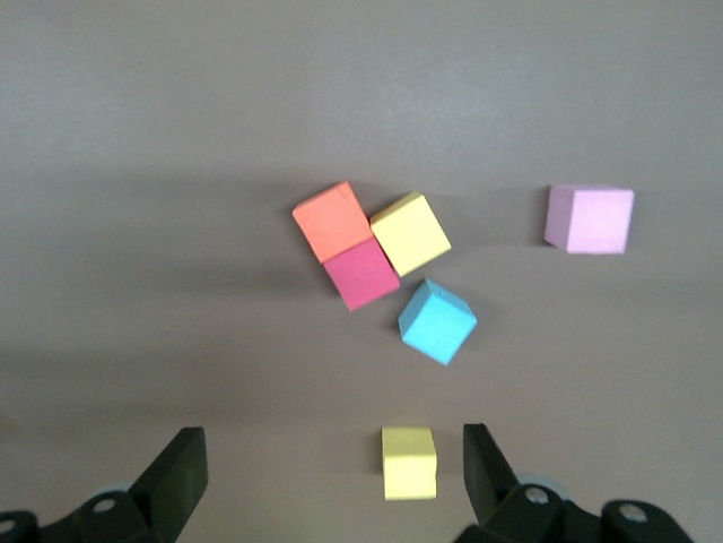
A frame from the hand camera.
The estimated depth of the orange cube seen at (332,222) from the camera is 17.3 inches.
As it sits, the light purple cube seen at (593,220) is 2.2 inches tall.
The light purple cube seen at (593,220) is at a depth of 17.3 inches.
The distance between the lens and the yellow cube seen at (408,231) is 17.3 inches.
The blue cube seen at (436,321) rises 2.3 inches from the tabletop.
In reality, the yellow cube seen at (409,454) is 2.5 inches wide.
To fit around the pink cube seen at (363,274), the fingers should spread 2.3 inches.
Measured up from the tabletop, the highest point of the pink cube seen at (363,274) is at 2.3 inches.
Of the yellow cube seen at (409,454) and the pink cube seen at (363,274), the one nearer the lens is the pink cube.
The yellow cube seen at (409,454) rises 2.1 inches from the tabletop.
